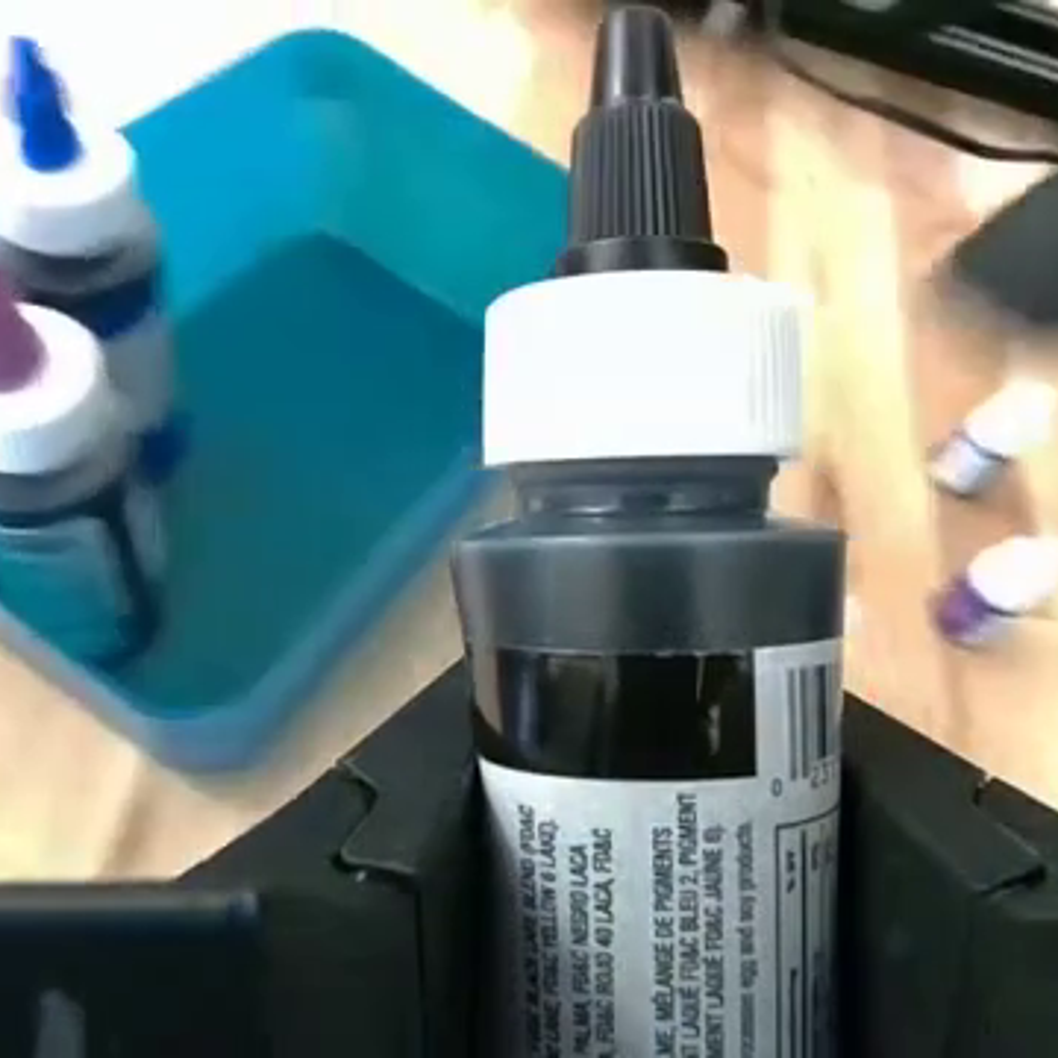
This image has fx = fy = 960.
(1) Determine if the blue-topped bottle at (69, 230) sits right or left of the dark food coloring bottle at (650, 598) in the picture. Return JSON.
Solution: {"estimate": "left"}
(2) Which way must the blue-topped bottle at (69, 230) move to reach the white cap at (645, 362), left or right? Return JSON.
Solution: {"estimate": "right"}
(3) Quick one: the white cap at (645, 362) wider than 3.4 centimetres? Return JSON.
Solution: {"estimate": false}
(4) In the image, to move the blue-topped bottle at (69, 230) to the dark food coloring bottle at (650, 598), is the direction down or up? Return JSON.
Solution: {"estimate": "down"}
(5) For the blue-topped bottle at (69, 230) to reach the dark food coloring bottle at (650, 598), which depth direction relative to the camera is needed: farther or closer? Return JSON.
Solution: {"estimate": "closer"}
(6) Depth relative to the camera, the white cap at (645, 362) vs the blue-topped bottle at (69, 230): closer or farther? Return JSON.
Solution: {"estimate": "closer"}
